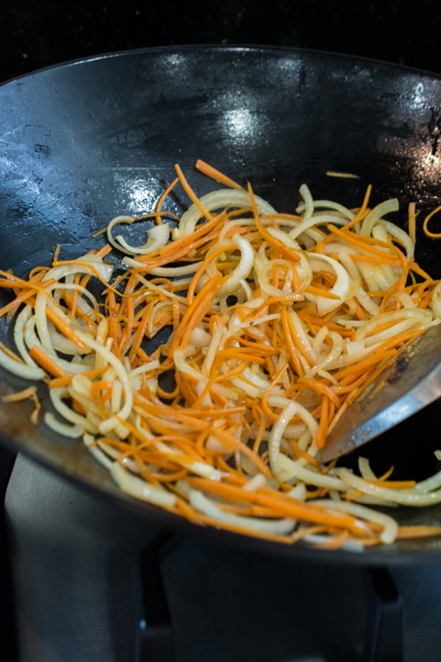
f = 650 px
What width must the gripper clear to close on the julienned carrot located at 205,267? About 0.4 cm
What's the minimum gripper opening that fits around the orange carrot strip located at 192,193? About 0.5 cm
